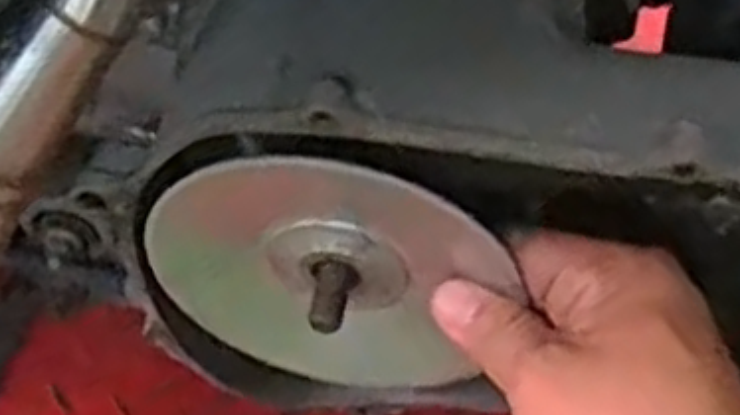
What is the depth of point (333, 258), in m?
0.41
